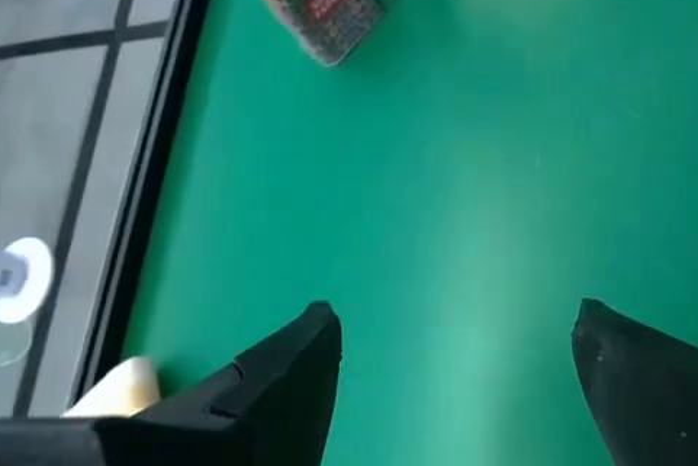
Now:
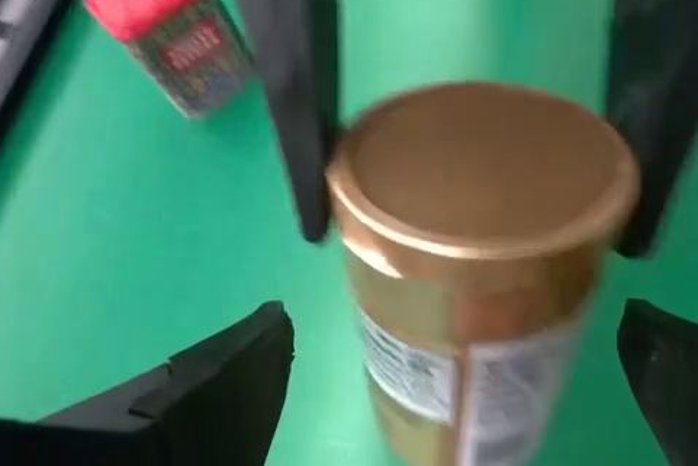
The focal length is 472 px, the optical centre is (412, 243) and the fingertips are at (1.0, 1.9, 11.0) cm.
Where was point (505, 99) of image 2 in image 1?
out of view
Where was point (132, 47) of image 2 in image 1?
[280, 0]
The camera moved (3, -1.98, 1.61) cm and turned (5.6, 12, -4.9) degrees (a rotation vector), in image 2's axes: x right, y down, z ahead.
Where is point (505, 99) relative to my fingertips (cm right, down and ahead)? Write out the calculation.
In image 1: out of view, so can't triangulate
Depth by eye ≈ 10.3 cm
Right of the camera = (x − centre x) × depth / focal length = (505 − 412) × 10.3 / 472 = 2.0 cm
Down from the camera = (y − centre y) × depth / focal length = (99 − 243) × 10.3 / 472 = -3.1 cm
From the fingertips = (right, down, depth) − fingertips = (2.0, -3.1, 10.3) − (1.0, 1.9, 11.0) = (1.0, -5.0, -0.7) cm
Between the fingers? no
